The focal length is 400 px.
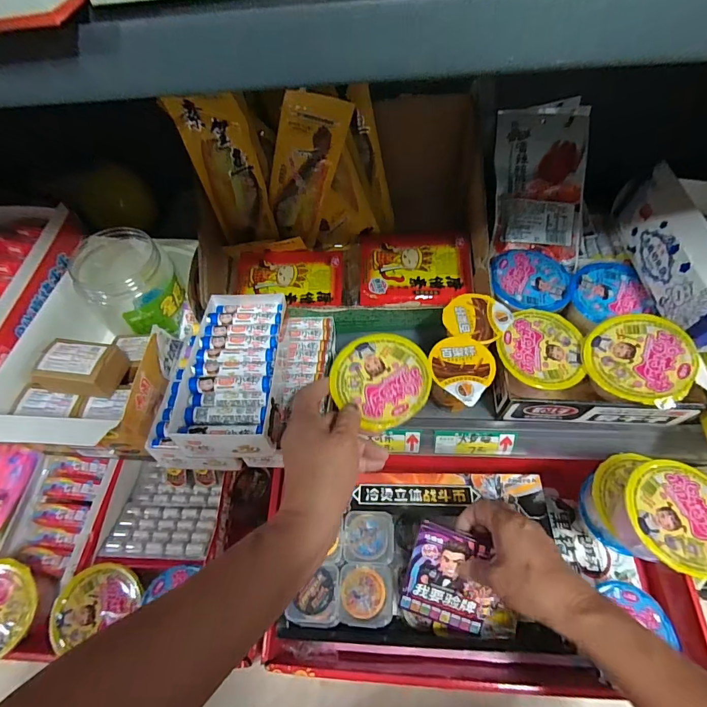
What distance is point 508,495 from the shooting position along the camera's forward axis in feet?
1.532

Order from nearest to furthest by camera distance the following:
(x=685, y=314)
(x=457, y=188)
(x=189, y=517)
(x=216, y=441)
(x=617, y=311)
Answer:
(x=216, y=441)
(x=685, y=314)
(x=617, y=311)
(x=189, y=517)
(x=457, y=188)

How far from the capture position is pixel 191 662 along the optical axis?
9.03 inches

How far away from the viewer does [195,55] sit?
201 mm

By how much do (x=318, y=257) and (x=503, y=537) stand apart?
0.395 m

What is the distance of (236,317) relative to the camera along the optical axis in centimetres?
42.0

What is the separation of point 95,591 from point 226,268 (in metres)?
0.407

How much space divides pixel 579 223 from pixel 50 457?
74.8 centimetres

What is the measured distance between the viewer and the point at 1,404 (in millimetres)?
381

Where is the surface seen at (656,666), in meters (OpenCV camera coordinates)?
(0.192, 0.198, 0.254)

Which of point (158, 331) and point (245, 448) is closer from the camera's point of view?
point (245, 448)

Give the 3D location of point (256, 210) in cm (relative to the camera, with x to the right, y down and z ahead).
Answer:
(-12.4, -18.3, 51.3)

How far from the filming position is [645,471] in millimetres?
367

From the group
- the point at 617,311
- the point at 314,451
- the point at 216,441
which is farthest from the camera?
the point at 617,311

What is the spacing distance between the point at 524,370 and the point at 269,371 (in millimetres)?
254

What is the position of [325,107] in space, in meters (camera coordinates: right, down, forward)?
(-0.030, -0.261, 0.426)

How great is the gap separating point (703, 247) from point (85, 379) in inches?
23.45

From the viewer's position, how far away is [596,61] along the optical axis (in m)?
0.236

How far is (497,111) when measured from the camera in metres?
0.502

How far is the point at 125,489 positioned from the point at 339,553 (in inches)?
11.50

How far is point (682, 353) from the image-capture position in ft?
1.246

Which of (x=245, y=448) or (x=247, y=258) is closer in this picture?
(x=245, y=448)

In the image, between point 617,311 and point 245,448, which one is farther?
point 617,311
